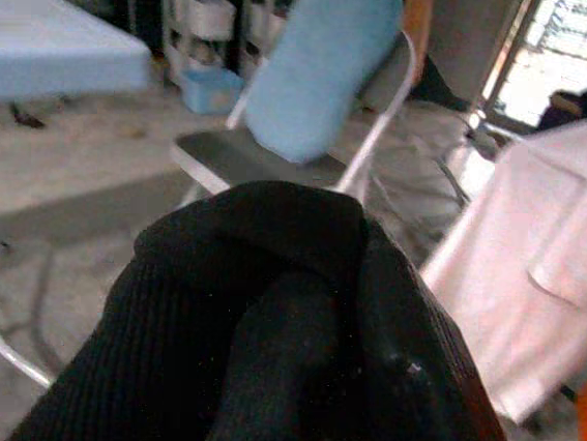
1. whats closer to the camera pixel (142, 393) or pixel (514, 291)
pixel (142, 393)
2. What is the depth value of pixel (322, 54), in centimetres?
95.1 cm
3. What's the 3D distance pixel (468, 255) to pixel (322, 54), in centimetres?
55.9 cm
